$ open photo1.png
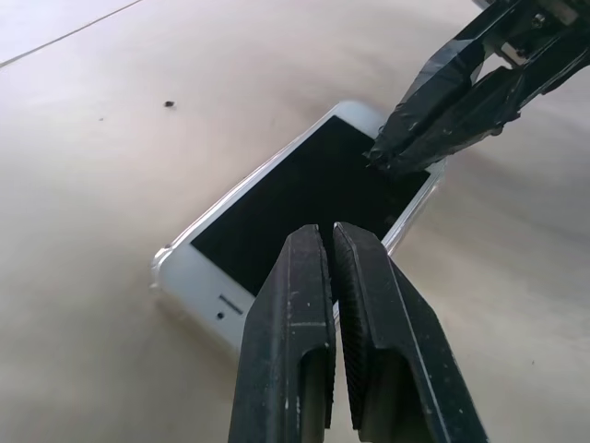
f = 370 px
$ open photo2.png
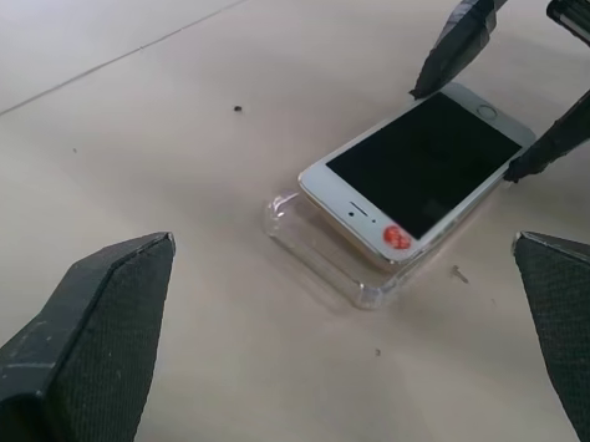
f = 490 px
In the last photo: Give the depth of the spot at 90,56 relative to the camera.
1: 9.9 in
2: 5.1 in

1: 9.9 in

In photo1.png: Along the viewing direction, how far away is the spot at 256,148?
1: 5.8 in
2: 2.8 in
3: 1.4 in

1: 5.8 in

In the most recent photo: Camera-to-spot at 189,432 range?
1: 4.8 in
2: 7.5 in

1: 4.8 in

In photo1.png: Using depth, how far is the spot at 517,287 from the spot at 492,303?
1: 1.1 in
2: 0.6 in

2: 0.6 in

